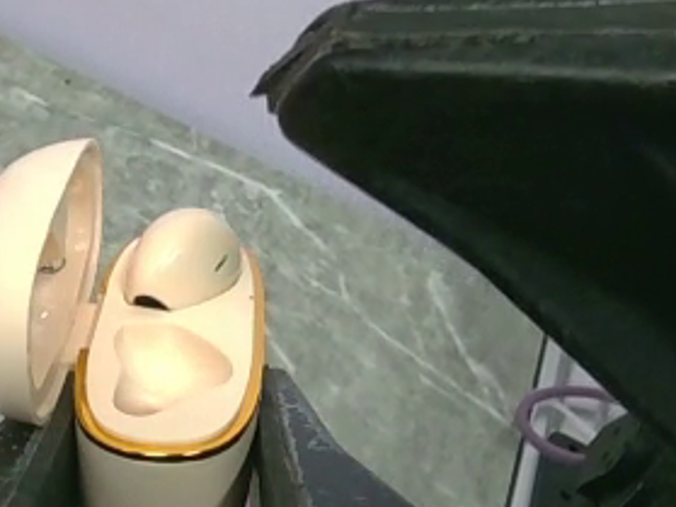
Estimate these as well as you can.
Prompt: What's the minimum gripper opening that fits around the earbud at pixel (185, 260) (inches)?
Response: 0.6 in

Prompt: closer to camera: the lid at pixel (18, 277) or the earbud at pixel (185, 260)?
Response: the lid

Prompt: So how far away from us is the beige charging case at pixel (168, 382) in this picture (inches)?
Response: 4.6 in

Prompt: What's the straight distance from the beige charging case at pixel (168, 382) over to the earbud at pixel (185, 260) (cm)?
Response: 2.0 cm

